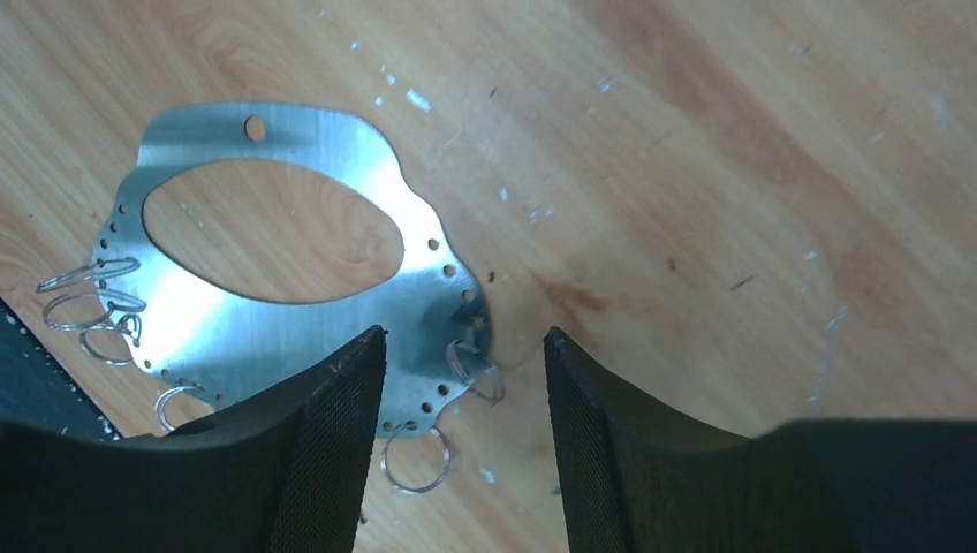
Along the approach direction, how far must the gripper still advance to reach the thin metal plate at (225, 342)? Roughly is fine.
Answer:
2 cm.
Estimate how far the thin metal plate sits to the left or right of the gripper tips. Roughly is fine.
Answer:
Left 10 cm.
